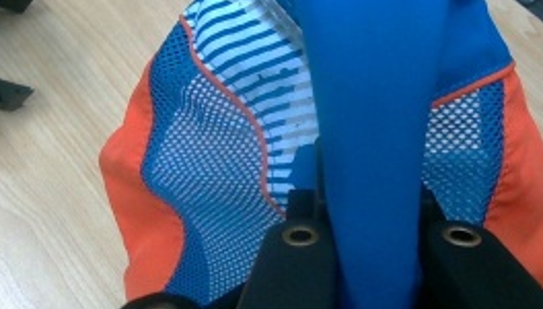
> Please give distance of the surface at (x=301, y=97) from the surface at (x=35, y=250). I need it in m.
0.254m
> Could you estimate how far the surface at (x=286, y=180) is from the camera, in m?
0.108m
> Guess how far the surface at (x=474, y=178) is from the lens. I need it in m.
0.098m
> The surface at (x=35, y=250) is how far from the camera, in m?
0.295m
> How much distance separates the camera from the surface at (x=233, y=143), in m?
0.115m
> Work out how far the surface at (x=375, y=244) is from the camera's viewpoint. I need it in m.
0.074m
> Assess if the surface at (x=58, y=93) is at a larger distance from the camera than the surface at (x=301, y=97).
yes
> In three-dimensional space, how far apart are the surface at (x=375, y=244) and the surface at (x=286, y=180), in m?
0.037m
